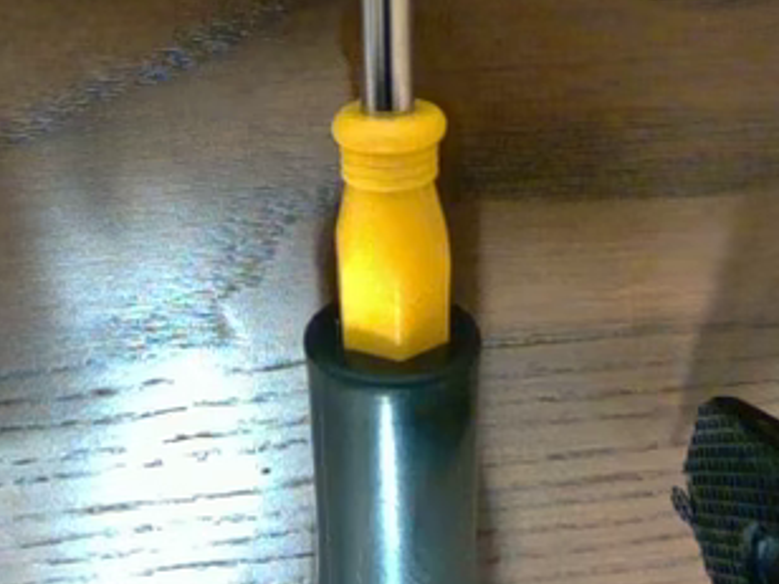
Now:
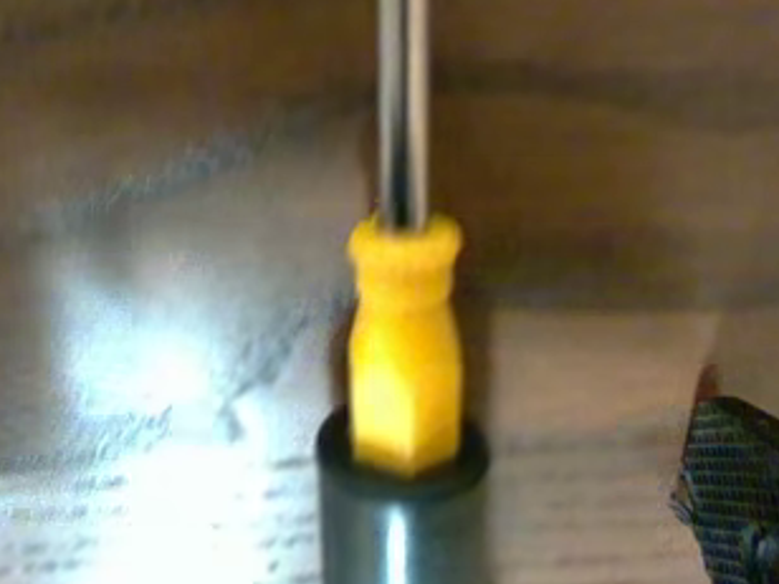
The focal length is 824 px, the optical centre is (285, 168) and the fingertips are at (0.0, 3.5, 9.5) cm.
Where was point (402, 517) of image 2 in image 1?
[392, 406]
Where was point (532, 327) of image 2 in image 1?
[522, 215]
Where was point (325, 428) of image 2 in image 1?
[313, 325]
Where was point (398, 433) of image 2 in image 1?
[387, 324]
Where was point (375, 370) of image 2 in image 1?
[362, 259]
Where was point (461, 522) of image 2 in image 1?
[452, 410]
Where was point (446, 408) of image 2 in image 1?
[434, 296]
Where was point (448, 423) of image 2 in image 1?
[437, 312]
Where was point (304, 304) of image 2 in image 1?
[290, 199]
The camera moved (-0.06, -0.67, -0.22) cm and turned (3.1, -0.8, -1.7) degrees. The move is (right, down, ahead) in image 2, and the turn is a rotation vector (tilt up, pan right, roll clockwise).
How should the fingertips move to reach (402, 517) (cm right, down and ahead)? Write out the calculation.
In image 1: (392, 406)
Lens distortion: small
With the camera's turn undone = (392, 406) rotated by (-3.1, 0.8, 1.7) degrees = (398, 459)
Disparity in y = 459 − 517 = -58 px
Pixels from centre = 459 − 168 = 291 px
Depth = (focal length × move down − pixels from centre × move ahead) / disparity = (824 × (-0.67) − 291 × (-0.22)) / (-58) = (-552.08 − (-64.02)) / (-58) = -488.06 / (-58) = 8.4 cm
Right of the camera = (x − centre x) × depth / focal length = (402 − 285) × 8.4 / 824 = 1.2 cm
Down from the camera = (y − centre y) × depth / focal length = (517 − 168) × 8.4 / 824 = 3.6 cm
Offset = (right, down, depth) − fingertips = (1.2, 3.6, 8.4) − (0.0, 3.5, 9.5) = (1.2, 0.1, -1.1) cm
Would the fingertips close on that exact spot? yes
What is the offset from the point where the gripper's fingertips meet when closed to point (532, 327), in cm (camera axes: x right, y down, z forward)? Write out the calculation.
In image 1: (522, 215)
Lens distortion: small
With the camera's turn undone = (522, 215) rotated by (-3.1, 0.8, 1.7) degrees = (534, 267)
Disparity in y = 267 − 327 = -60 px
Pixels from centre = 267 − 168 = 99 px
Depth = (focal length × move down − pixels from centre × move ahead) / disparity = (824 × (-0.67) − 99 × (-0.22)) / (-60) = (-552.08 − (-21.78)) / (-60) = -530.3 / (-60) = 8.8 cm
Right of the camera = (x − centre x) × depth / focal length = (532 − 285) × 8.8 / 824 = 2.6 cm
Down from the camera = (y − centre y) × depth / focal length = (327 − 168) × 8.8 / 824 = 1.7 cm
Offset = (right, down, depth) − fingertips = (2.6, 1.7, 8.8) − (0.0, 3.5, 9.5) = (2.6, -1.8, -0.7) cm
Would the fingertips close on that exact spot? no
